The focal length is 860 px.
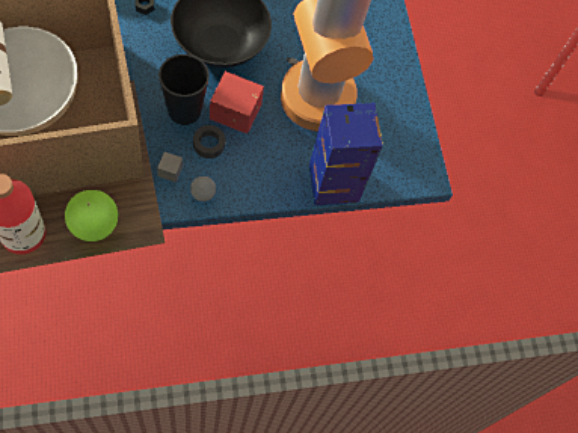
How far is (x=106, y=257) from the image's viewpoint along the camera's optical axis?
216.8 centimetres

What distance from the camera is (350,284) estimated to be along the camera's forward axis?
2203 mm

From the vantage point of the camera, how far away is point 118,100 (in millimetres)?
1424

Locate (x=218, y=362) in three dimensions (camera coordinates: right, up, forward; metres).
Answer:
(-0.170, -0.351, 2.091)

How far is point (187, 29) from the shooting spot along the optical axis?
147.8 centimetres

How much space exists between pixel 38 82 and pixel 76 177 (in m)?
0.166

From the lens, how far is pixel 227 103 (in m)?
1.378

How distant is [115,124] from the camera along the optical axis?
3.999 feet

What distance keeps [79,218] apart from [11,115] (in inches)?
8.17

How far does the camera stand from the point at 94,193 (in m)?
1.287

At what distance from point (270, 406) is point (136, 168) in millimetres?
538

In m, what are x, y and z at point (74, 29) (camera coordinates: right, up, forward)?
(-0.346, 0.302, 1.398)

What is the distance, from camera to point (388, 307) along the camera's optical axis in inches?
86.20
